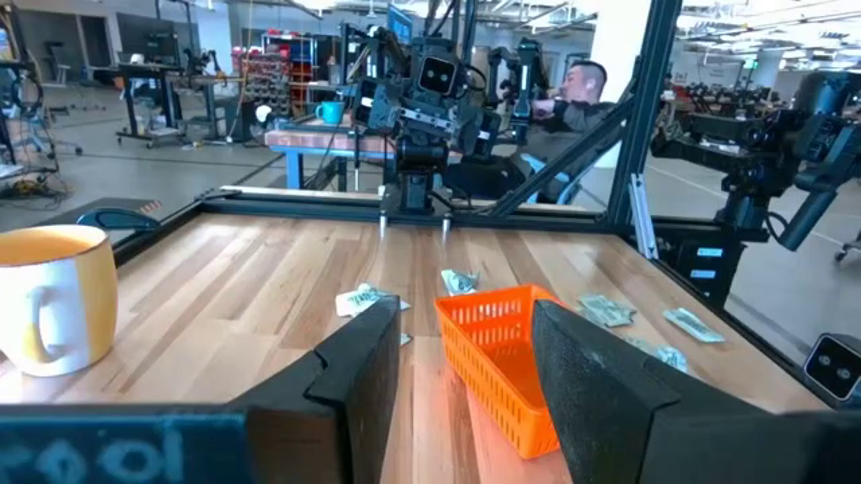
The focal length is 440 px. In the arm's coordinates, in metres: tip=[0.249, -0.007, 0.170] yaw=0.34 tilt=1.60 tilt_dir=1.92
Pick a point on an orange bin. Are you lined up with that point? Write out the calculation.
Orange bin: at (486, 317)
Going straight down, the gripper lands: below the image
Error right in the image ≈ 0.046 m
Error up in the image ≈ 0.280 m
Image right, in the arm's axes = (cos(yaw), sin(yaw)) = (cos(0.34), sin(0.34)) = (0.943, 0.333)
Image up, in the arm's axes = (-sin(yaw), cos(yaw)) = (-0.333, 0.943)
Move = error right * image right + error up * image up = 0.046 * (0.943, 0.333) + 0.280 * (-0.333, 0.943) = (-0.050, 0.279) m
Goal = tip + move = (0.249, -0.007) + (-0.050, 0.279) = (0.199, 0.272) m
Length of the move = sqrt((-0.050)^2 + 0.279^2) = 0.283 m
Lined up (within 0.02 m)? 0.283 >= 0.02, so no
